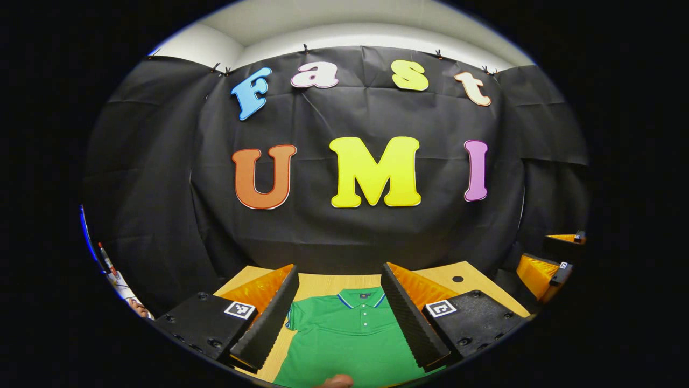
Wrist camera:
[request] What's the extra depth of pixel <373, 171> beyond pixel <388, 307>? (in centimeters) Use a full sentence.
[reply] The distance from the camera to pixel <373, 171> exceeds that to pixel <388, 307> by 20.8cm.
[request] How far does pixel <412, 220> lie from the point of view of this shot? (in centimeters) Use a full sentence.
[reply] Pixel <412, 220> has a depth from the camera of 63.2cm.
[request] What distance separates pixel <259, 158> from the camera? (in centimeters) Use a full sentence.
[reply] Seen from the camera, pixel <259, 158> lies at a depth of 66.8cm.
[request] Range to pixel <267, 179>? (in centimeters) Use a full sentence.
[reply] The scene depth at pixel <267, 179> is 67.2cm.
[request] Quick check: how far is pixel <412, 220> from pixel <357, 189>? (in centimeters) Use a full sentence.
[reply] Pixel <412, 220> and pixel <357, 189> sit about 25.7cm from each other.
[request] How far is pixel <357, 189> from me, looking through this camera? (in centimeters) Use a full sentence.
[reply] The depth of pixel <357, 189> is 65.5cm.
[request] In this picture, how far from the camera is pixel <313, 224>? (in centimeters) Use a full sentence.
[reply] From the viewpoint of this photo, pixel <313, 224> is 66.7cm away.
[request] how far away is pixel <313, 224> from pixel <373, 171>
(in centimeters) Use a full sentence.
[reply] distance from pixel <373, 171> to pixel <313, 224> is roughly 33.3cm
